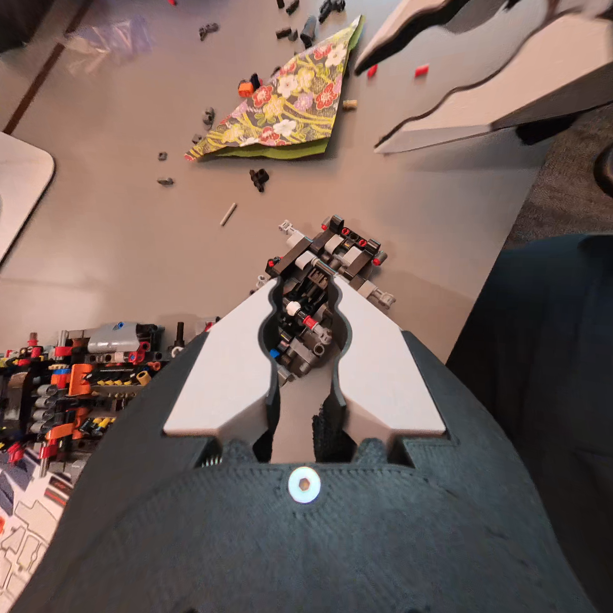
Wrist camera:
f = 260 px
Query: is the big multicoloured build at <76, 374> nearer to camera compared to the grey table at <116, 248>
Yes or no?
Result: yes
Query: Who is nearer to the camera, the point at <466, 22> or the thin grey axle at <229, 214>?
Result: the point at <466, 22>
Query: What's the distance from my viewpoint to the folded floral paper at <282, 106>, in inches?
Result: about 9.0 in
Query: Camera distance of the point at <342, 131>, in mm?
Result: about 227 mm
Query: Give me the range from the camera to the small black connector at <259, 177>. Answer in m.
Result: about 0.230 m
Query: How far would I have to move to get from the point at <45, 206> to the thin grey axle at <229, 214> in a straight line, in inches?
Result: about 9.6 in
